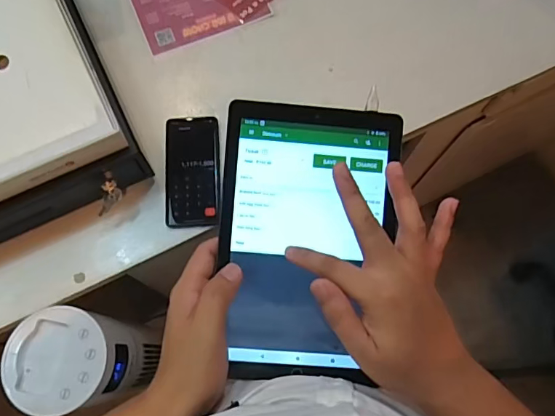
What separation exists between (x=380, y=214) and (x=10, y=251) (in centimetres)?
49.9

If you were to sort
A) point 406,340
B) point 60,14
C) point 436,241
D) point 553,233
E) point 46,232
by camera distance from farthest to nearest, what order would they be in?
point 553,233, point 46,232, point 60,14, point 436,241, point 406,340

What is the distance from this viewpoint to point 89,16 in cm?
71.6

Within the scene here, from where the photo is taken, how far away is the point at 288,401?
0.35m

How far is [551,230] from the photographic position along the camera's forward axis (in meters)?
1.29

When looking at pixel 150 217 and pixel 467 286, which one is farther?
pixel 467 286

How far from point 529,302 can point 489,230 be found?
232 mm

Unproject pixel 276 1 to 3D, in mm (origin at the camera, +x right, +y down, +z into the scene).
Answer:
(-2, -343, 739)

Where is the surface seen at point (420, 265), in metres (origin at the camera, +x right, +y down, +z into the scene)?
(0.112, 0.046, 0.359)

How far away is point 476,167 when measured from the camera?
4.444 ft

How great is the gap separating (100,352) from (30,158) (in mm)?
253

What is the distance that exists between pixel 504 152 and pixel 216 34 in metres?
0.94

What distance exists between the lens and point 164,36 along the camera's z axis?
71.0 cm

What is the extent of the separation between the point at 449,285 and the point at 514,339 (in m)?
0.24

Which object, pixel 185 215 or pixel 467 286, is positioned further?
pixel 467 286

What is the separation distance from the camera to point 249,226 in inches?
15.78

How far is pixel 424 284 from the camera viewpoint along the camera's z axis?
357mm

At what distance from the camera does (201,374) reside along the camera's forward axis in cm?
32.9

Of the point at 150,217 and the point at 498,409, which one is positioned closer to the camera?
the point at 498,409

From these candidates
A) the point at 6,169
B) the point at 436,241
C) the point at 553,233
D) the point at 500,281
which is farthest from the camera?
the point at 500,281

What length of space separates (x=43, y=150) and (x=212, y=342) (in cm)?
33.0

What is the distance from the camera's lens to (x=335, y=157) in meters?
0.41

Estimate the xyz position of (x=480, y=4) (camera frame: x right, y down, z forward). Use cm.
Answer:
(33.7, -33.9, 76.1)
